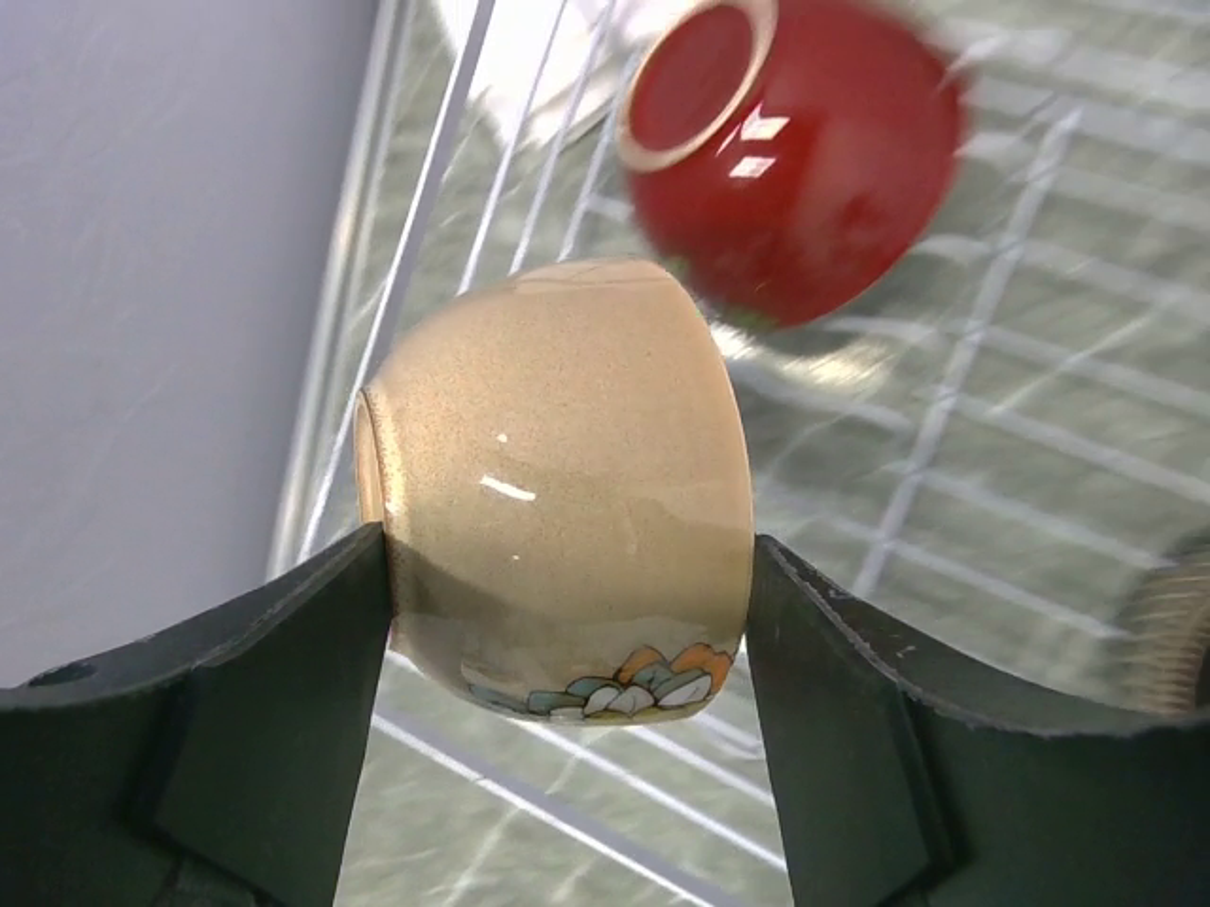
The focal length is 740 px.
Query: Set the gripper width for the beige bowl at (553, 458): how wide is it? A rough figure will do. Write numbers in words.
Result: seven centimetres
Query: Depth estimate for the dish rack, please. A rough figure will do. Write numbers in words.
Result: thirty centimetres
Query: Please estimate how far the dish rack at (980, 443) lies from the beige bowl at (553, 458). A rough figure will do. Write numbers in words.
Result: twenty-three centimetres
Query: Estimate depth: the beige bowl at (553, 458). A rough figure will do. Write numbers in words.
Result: fourteen centimetres
